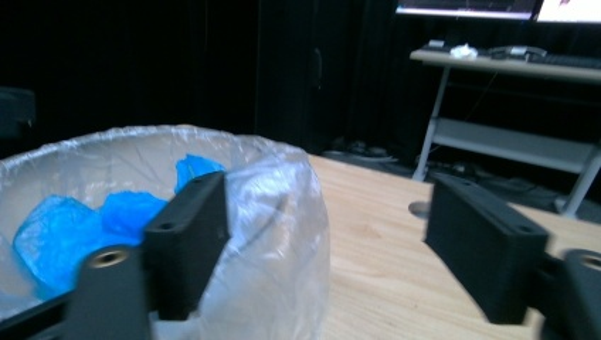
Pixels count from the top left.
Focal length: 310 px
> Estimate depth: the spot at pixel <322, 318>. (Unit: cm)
That's 27.2 centimeters.
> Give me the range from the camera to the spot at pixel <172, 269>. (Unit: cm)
Around 6.7 centimeters.
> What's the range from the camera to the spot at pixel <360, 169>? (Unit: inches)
Around 20.9 inches.
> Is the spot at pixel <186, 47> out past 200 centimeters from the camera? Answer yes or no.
no
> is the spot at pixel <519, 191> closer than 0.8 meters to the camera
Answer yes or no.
no
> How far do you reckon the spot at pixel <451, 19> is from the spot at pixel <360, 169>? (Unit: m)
Straight line: 1.463 meters.
